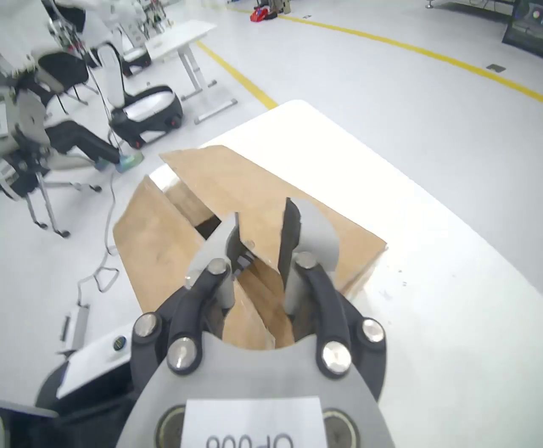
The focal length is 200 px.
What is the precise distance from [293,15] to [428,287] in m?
4.51

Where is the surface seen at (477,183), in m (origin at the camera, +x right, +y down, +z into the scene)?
(1.102, -0.179, 0.951)

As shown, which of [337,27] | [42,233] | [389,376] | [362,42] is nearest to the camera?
[389,376]

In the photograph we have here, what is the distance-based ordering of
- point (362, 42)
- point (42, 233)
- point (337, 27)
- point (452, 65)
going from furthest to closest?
point (337, 27), point (362, 42), point (42, 233), point (452, 65)

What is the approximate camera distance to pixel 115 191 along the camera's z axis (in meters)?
1.75

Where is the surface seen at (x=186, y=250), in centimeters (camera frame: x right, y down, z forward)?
(-8.5, 3.6, 22.4)

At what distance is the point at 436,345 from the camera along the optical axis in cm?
25.8

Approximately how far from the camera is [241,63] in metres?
2.53

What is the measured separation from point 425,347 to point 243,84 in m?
2.56

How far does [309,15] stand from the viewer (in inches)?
116.13

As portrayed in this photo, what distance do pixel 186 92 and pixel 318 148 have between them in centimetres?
251.1

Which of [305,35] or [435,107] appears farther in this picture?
[305,35]

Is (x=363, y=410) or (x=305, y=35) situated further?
(x=305, y=35)

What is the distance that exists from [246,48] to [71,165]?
350.2 centimetres

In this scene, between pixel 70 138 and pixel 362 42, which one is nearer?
pixel 70 138

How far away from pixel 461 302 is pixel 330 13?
4.11 metres

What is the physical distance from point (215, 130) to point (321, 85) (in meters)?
1.04

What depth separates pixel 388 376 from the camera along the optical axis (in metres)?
0.26

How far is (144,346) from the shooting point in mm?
65

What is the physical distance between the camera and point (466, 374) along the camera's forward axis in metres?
0.23

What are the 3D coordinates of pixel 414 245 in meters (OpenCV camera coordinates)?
(0.259, 0.045, 0.334)

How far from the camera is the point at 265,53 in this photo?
8.236 feet

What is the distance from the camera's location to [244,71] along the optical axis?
93.32 inches
